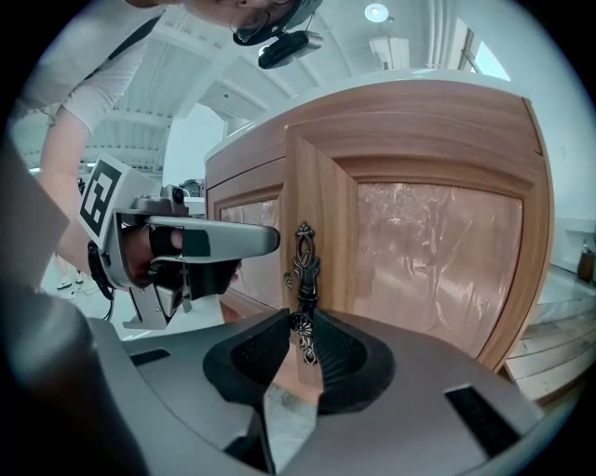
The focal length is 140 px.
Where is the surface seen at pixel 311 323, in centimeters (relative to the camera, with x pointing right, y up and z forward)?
(0.8, -6.4, 9.5)

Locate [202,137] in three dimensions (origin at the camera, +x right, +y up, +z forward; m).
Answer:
(-2.764, 2.844, 2.952)

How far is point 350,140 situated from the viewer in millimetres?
99

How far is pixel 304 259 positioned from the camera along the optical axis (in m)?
0.102

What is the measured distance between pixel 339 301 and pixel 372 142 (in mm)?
141

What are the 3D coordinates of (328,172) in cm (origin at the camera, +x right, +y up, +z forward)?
(2.2, 5.1, 10.3)

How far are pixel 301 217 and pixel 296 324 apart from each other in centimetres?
8.2

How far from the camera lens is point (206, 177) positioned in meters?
0.289

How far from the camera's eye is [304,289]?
0.326ft

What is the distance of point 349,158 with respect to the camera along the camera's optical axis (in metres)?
0.102

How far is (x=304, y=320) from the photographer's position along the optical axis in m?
0.096

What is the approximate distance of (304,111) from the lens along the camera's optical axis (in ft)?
0.516

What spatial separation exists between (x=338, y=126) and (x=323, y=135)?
1.5cm

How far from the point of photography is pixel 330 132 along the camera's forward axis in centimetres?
10.3

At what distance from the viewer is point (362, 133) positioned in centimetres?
9.5
